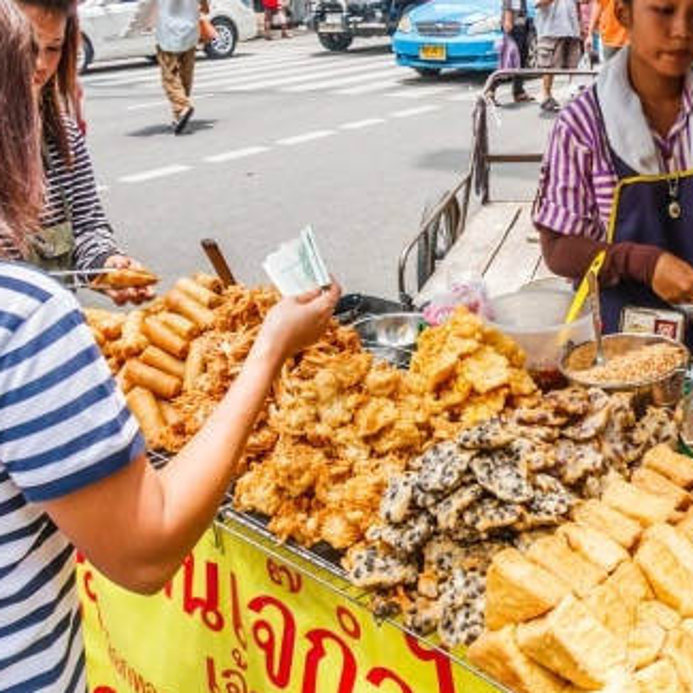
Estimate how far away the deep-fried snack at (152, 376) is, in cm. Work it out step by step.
Opposite edges: (122, 367), (179, 393)
Real size ≈ 15.7 cm
Size in the image = √((179 − 122)² + (393 − 367)²) = 63 px
Focal length ≈ 1010 px
Depth = focal length × real size / size in the image = 1010 × 15.7 / 63 = 251.7 cm
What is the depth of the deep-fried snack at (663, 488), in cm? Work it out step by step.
Opposite edges: (633, 471), (688, 503)
Real size ≈ 11.4 cm
Size in the image = √((688 − 633)² + (503 − 471)²) = 64 px
Depth = focal length × real size / size in the image = 1010 × 11.4 / 64 = 179.9 cm
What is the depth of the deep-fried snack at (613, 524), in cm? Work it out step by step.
Opposite edges: (578, 507), (638, 540)
Real size ≈ 11.6 cm
Size in the image = √((638 − 578)² + (540 − 507)²) = 68 px
Depth = focal length × real size / size in the image = 1010 × 11.6 / 68 = 172.3 cm
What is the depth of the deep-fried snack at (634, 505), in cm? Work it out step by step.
Opposite edges: (603, 489), (675, 517)
Real size ≈ 13.3 cm
Size in the image = √((675 − 603)² + (517 − 489)²) = 77 px
Depth = focal length × real size / size in the image = 1010 × 13.3 / 77 = 174.5 cm
